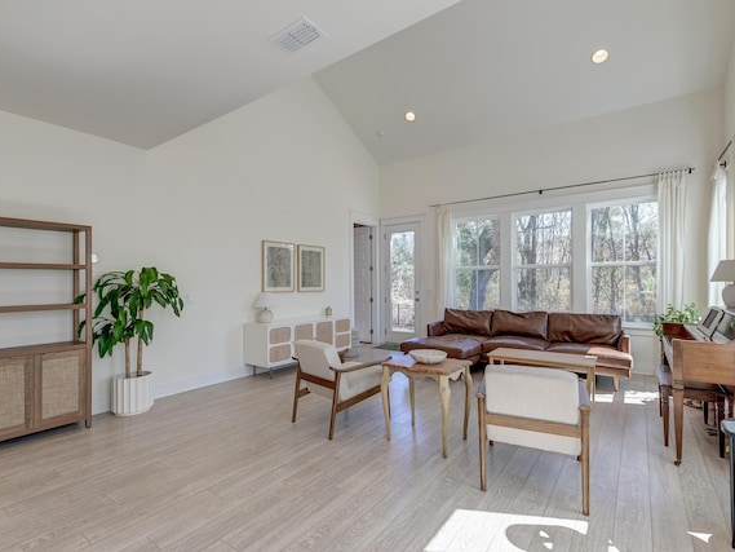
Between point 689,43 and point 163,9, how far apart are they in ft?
17.5

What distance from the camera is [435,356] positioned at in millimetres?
3194

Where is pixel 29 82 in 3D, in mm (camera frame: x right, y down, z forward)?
(-2450, -1403, 2752)

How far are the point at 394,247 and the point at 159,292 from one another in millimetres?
4605

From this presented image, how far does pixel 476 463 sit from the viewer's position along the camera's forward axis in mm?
2712

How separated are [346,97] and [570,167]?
3715 millimetres

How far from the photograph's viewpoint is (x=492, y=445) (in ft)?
9.80

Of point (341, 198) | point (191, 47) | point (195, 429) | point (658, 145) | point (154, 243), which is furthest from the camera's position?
point (341, 198)

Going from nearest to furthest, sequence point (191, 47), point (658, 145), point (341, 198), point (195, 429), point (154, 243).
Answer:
point (191, 47), point (195, 429), point (154, 243), point (658, 145), point (341, 198)

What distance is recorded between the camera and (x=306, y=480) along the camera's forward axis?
2509mm

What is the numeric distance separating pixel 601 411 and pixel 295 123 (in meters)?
5.46

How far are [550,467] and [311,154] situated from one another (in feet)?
17.5

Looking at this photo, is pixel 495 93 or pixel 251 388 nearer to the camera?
pixel 251 388

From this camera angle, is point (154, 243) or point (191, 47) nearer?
point (191, 47)

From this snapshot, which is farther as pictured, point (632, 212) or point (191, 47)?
point (632, 212)

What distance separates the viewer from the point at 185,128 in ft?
11.8

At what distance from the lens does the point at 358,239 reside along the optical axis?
7932 mm

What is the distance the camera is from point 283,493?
235 cm

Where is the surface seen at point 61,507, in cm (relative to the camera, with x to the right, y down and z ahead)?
(-177, 134, 220)

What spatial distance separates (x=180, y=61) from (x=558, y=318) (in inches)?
204

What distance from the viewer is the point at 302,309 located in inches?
238

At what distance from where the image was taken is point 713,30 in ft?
13.7

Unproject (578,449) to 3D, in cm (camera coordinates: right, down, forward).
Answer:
(119, 98, 219)
